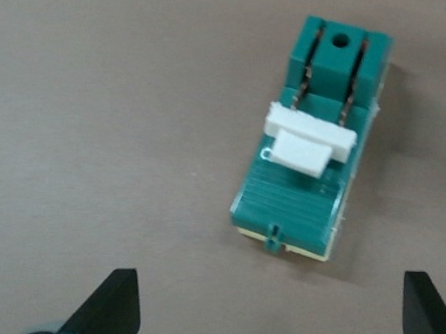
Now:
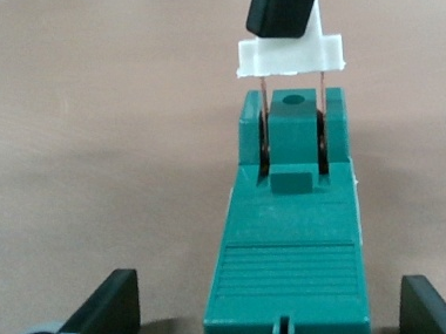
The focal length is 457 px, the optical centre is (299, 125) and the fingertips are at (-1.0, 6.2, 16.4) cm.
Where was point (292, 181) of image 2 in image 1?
[318, 113]
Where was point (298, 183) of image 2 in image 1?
[321, 117]
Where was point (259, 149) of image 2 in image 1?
[302, 76]
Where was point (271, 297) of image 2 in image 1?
[271, 209]
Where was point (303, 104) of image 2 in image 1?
[345, 49]
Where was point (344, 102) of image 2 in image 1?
[381, 57]
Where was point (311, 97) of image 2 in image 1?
[355, 43]
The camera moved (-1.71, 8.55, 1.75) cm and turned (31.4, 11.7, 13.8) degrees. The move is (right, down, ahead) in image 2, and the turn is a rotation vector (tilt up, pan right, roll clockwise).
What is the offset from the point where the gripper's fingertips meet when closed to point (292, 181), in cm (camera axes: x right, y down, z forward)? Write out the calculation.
Match in image 1: (318, 113)
Lens distortion: small
Without the rotation = (318, 113) rotated by (-31.4, -11.7, -13.8) degrees = (249, 395)
Disparity in y = 395 - 181 = 214 px
Pixels from centre = 395 - 125 = 270 px
Depth = (focal length * move down - pixels from centre * move ahead) / disparity = (457 * 8.55 - 270 * 1.75) / 214 = (3907.35 - 472.5) / 214 = 3434.85 / 214 = 16.1 cm
Right of the camera = (x - centre x) * depth / focal length = (292 - 299) * 16.1 / 457 = -0.2 cm
Down from the camera = (y - centre y) * depth / focal length = (181 - 125) * 16.1 / 457 = 2.0 cm
From the fingertips = (right, down, depth) - fingertips = (-0.2, 2.0, 16.1) - (-1.0, 6.2, 16.4) = (0.8, -4.2, -0.3) cm
Between the fingers? no
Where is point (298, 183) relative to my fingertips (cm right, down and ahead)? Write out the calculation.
Match in image 1: (321, 117)
Lens distortion: small
Without the rotation = (321, 117) rotated by (-31.4, -11.7, -13.8) degrees = (253, 399)
Disparity in y = 399 - 183 = 216 px
Pixels from centre = 399 - 125 = 274 px
Depth = (focal length * move down - pixels from centre * move ahead) / disparity = (457 * 8.55 - 274 * 1.75) / 216 = (3907.35 - 479.5) / 216 = 3427.85 / 216 = 15.9 cm
Right of the camera = (x - centre x) * depth / focal length = (298 - 299) * 15.9 / 457 = 0.0 cm
Down from the camera = (y - centre y) * depth / focal length = (183 - 125) * 15.9 / 457 = 2.0 cm
From the fingertips = (right, down, depth) - fingertips = (0.0, 2.0, 15.9) - (-1.0, 6.2, 16.4) = (1.0, -4.2, -0.5) cm
Between the fingers? no
